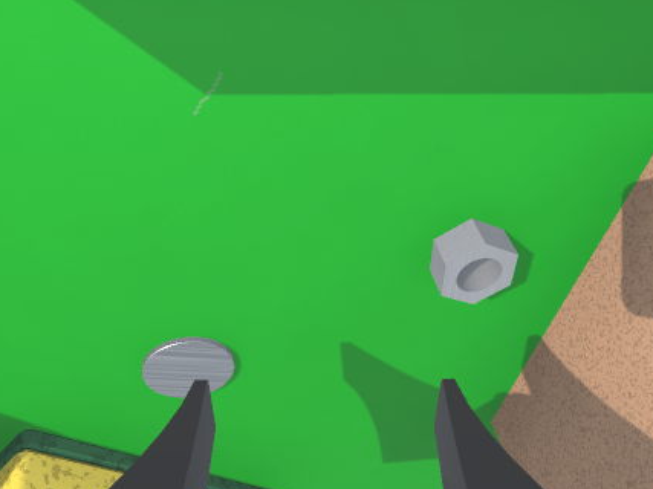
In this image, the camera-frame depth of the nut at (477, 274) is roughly 17.6 centimeters.
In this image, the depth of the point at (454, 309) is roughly 19.2 centimeters.
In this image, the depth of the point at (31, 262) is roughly 15.0 centimeters.
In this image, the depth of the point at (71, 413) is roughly 19.0 centimeters.
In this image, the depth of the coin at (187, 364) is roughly 18.2 centimeters.
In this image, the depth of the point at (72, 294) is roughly 15.9 centimeters.
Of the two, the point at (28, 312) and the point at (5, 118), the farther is the point at (28, 312).
